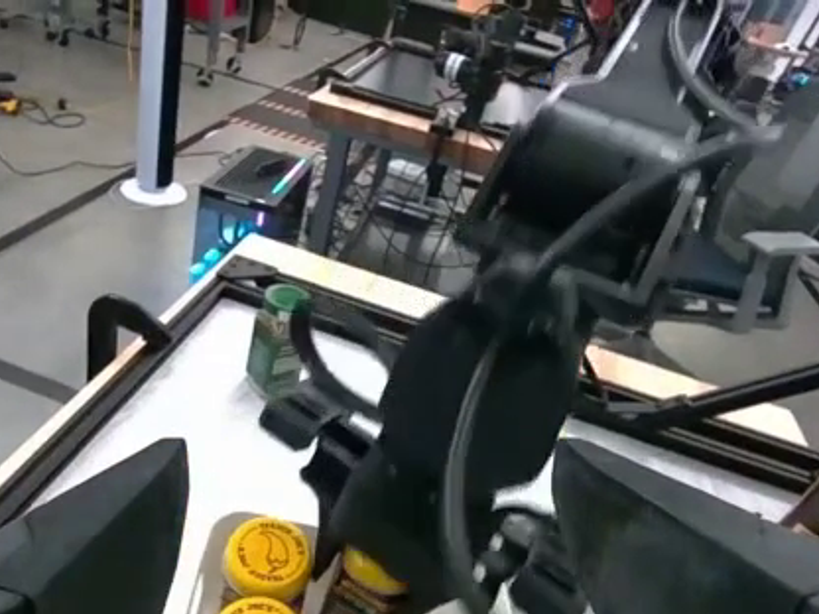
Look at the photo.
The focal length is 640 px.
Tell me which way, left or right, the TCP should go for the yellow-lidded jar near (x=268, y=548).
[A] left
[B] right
[A]
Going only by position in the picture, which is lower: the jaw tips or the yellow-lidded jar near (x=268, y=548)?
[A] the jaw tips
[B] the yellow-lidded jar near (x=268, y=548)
[B]
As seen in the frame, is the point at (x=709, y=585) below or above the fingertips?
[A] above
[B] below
[B]
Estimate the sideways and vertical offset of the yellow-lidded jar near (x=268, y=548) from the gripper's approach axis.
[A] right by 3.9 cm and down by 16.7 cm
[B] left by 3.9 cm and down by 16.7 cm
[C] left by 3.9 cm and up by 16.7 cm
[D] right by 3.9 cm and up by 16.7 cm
[B]
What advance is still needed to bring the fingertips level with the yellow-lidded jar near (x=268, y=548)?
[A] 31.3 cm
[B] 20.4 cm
[B]
